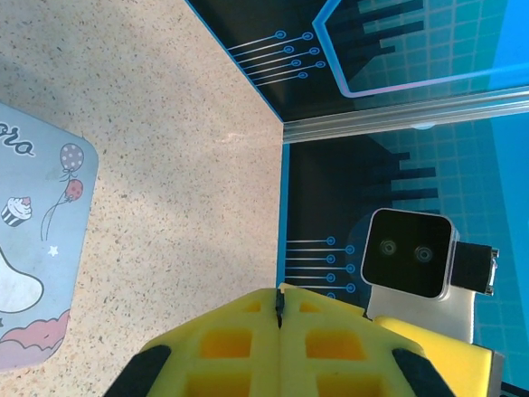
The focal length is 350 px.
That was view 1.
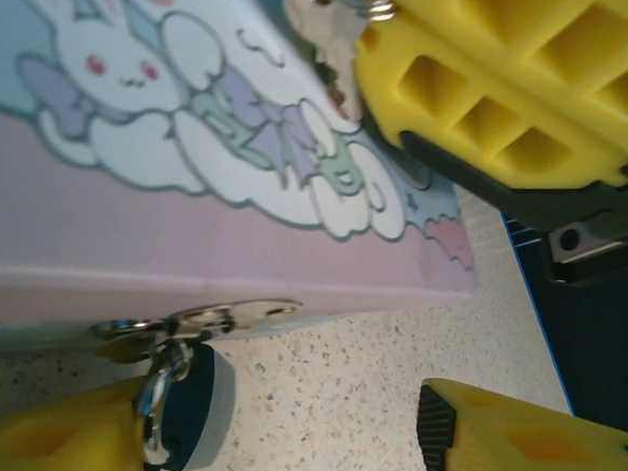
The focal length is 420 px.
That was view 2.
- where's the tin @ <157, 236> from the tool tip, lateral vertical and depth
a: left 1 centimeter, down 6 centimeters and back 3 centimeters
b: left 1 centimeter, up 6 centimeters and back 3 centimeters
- b
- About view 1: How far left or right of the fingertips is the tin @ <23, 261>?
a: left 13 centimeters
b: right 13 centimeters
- a
